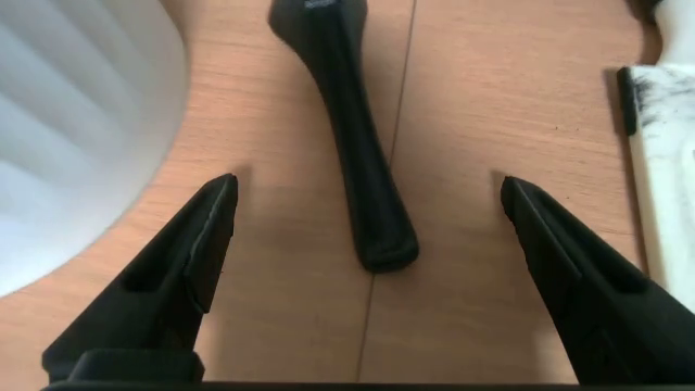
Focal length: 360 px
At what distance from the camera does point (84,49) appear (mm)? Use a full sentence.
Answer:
In this image, the depth of point (84,49) is roughly 113 mm.
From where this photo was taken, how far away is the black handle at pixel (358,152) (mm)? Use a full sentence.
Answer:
The range from the camera to the black handle at pixel (358,152) is 134 mm.
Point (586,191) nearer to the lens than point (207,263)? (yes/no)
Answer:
no
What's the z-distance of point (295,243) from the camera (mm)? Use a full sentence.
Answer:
From where the picture was taken, point (295,243) is about 135 mm away.
